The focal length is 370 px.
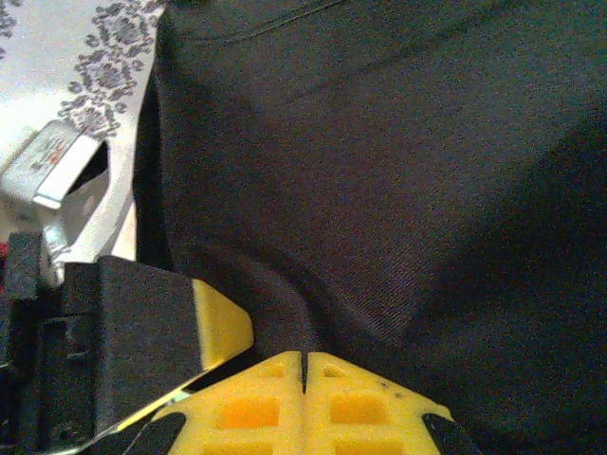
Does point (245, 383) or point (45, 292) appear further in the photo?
point (45, 292)

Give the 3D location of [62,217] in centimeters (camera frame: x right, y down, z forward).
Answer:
(-10.2, -0.6, 15.6)

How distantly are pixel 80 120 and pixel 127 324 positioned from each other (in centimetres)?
44.7

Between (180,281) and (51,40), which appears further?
(51,40)

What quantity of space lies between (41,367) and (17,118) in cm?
44.9

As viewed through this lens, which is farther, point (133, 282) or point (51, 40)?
point (51, 40)

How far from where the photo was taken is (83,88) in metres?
0.461

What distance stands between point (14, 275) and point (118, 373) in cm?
4.3

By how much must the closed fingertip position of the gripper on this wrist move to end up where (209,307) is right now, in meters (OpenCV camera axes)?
(-0.037, -0.006, 0.050)

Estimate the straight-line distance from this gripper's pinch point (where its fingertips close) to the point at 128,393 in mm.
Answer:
59

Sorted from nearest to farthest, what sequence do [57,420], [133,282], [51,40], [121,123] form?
[57,420], [133,282], [51,40], [121,123]

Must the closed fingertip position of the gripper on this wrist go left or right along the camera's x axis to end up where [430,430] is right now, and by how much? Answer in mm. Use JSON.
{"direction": "right", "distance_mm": 20}

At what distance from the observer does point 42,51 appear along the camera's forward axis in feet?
1.389

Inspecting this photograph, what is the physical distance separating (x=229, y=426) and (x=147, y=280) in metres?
0.081

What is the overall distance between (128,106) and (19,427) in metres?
0.479

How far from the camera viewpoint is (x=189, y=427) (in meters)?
0.060

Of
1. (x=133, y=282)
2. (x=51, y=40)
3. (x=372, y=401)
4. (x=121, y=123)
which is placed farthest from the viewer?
(x=121, y=123)

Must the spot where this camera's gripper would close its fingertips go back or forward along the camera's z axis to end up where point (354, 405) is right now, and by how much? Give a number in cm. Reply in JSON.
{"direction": "back", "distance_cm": 2.1}

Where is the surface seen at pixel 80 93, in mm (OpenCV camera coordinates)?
(-279, -173, 461)

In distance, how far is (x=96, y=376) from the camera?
11.4 cm

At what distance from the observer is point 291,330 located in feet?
0.533

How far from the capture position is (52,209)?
14.8 cm

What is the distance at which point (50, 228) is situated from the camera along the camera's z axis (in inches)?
6.20

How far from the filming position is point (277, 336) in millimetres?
163

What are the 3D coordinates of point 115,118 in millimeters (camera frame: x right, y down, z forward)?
(-252, -151, 495)

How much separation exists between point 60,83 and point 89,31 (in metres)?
0.072

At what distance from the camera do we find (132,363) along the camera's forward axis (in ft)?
0.398
